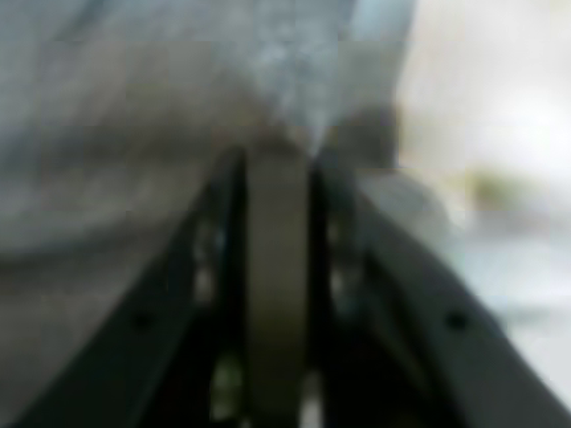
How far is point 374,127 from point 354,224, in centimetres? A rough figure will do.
5
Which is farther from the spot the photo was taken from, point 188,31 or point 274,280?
point 188,31
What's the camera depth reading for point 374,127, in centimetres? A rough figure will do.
14
